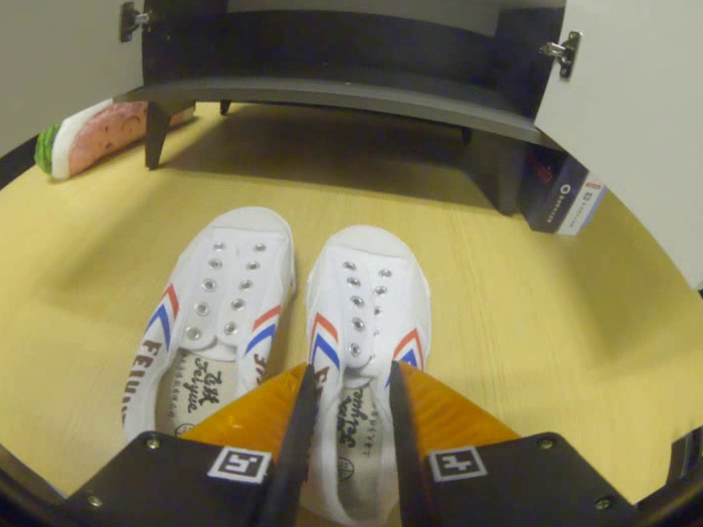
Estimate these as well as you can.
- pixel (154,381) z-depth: 13.0 cm
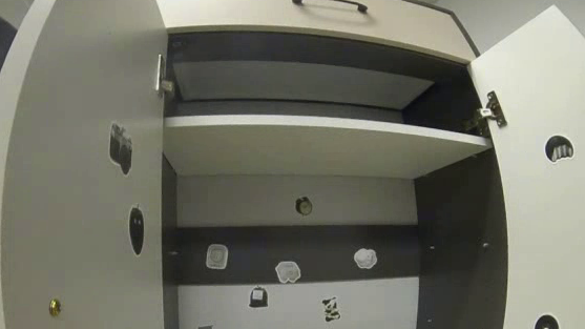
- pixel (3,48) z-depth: 55.6 cm
